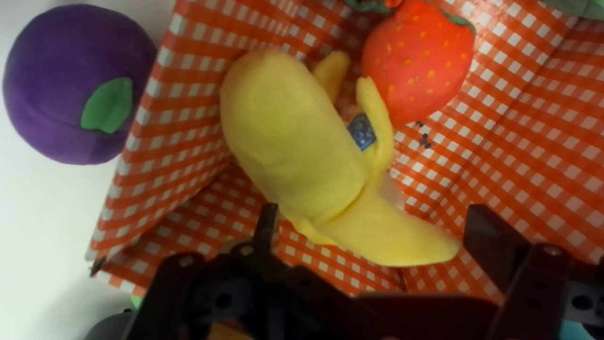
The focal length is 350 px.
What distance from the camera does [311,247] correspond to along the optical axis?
0.204m

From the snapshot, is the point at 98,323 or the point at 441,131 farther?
the point at 98,323

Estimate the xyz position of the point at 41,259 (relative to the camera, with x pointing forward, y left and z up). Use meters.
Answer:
(0.266, 0.201, -0.068)

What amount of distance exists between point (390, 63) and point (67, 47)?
137mm

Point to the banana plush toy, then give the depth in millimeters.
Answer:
(292,136), 138 millimeters

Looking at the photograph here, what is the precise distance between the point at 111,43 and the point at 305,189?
10.8cm

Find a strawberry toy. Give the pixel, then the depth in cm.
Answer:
[419, 61], 14.1 cm

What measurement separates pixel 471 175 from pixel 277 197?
0.406 feet

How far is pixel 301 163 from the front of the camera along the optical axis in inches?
5.60

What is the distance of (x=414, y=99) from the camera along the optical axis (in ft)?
0.491

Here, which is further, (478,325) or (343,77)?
(343,77)

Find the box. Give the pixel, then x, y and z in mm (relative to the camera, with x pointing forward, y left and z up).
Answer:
(156,156), at (131, 56, 5)

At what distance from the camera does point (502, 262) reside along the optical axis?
0.427 feet

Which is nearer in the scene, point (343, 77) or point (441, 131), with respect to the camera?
point (343, 77)

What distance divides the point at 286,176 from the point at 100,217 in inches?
2.87

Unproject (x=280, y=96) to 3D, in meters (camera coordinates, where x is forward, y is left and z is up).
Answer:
(0.134, 0.009, 0.029)

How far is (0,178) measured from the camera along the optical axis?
0.784 feet

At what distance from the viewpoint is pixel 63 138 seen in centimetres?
16.1

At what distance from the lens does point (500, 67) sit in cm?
19.1

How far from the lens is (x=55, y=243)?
0.260m
